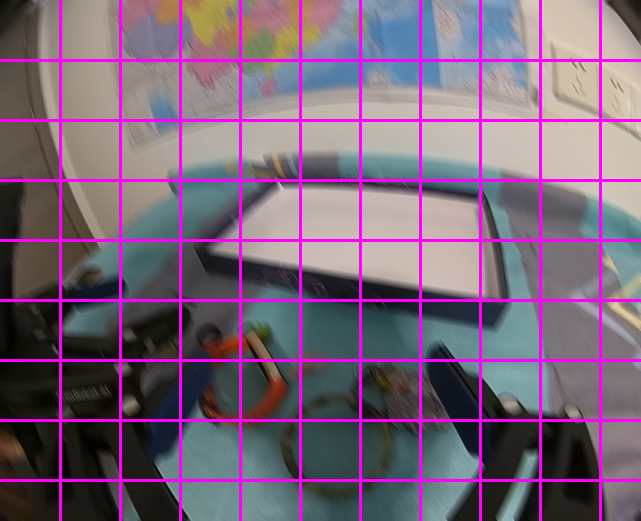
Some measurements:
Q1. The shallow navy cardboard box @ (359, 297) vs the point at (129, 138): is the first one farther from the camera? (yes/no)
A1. No

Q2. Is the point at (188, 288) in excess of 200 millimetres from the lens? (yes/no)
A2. Yes

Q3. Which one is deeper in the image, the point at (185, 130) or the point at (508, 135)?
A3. point at (185, 130)

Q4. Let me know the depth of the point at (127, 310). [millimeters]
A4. 244

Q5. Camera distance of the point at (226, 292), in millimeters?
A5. 248

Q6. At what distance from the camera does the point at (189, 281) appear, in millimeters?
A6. 270

